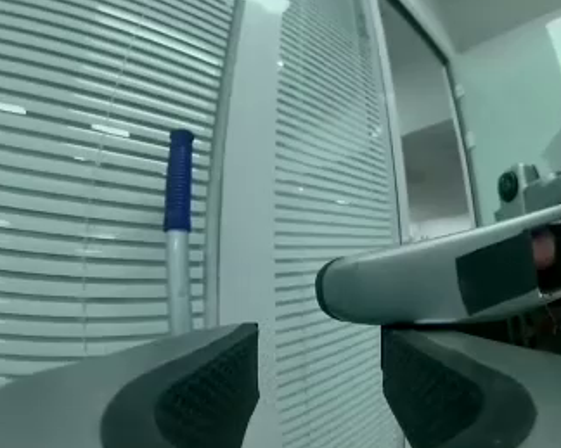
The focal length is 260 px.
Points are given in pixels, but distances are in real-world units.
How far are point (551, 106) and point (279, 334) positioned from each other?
175.3 centimetres

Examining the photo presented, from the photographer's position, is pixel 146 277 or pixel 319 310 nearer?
pixel 146 277

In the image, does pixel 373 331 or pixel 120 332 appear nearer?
pixel 120 332

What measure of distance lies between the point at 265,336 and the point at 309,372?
0.126m

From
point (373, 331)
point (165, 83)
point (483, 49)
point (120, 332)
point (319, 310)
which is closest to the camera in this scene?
point (120, 332)

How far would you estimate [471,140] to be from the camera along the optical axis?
1295 mm

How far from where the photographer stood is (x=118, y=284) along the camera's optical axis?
30.1 cm

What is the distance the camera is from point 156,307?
0.324 metres

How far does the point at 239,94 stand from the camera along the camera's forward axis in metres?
0.423

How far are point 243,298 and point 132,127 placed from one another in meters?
0.288

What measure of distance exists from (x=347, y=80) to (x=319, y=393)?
0.732m

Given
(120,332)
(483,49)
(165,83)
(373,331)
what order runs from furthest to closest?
(483,49), (373,331), (165,83), (120,332)

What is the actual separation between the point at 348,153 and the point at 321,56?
0.261 metres

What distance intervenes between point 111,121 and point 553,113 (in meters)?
1.858

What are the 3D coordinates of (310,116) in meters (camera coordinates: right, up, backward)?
(0.061, 0.227, -0.519)

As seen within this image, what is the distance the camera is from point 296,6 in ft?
1.754

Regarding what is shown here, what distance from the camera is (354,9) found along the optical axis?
0.704 m

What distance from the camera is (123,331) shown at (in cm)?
29.6

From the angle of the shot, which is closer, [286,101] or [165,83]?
[165,83]

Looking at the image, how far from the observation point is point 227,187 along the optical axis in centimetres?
39.5

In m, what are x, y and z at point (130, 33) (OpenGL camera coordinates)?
(-0.240, 0.282, -0.320)

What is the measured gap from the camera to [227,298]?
37.7 centimetres

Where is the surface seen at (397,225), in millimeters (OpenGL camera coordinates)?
(315, -9, -666)
